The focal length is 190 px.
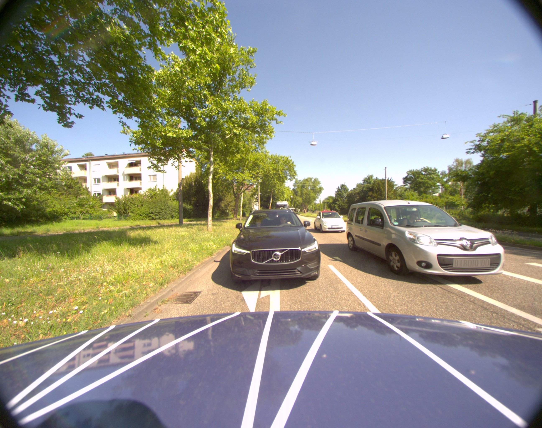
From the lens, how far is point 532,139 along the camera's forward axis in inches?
487

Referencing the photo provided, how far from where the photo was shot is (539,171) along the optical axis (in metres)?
12.1

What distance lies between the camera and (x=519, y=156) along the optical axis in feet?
41.6

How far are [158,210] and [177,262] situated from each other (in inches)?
1012

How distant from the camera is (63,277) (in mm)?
4450

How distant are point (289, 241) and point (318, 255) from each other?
2.16ft

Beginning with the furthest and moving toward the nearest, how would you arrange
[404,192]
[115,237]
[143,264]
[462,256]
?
[404,192] > [115,237] > [143,264] > [462,256]

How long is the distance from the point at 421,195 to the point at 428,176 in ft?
25.8

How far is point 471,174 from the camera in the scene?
16.2m

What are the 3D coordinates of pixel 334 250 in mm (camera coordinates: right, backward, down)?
(2569, -7818, 1405)

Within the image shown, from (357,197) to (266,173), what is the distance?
33.9 m

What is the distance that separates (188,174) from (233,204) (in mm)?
12445

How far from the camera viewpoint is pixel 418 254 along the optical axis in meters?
3.69

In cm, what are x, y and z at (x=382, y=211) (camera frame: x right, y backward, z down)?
(297, -514, -13)

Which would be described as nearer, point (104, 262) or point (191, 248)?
point (104, 262)

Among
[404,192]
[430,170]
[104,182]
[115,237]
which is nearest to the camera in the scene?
[115,237]

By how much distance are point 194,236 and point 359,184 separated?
57178 mm

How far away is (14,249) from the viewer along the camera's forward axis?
7.46 meters

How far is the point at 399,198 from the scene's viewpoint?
142 feet

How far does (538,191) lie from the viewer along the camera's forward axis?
1435 cm

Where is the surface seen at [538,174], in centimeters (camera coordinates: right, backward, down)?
(1713, -1222, -268)

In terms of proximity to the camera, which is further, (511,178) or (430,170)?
(430,170)

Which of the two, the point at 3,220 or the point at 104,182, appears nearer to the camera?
the point at 3,220
